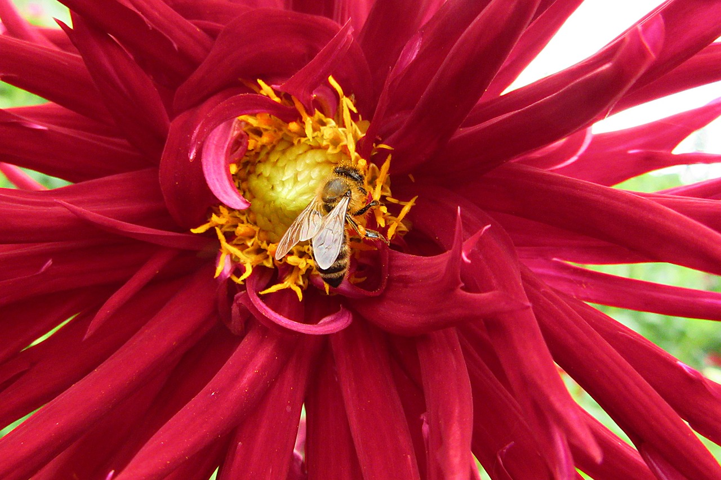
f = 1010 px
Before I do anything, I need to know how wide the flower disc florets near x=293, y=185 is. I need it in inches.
About 1.0in across.
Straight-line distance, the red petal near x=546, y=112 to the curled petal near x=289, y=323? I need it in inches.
My estimate is 1.3in.
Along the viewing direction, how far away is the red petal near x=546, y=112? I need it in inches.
It's roughly 3.7in from the lens.
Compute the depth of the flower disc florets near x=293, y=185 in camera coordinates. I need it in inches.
It's about 4.7in away.
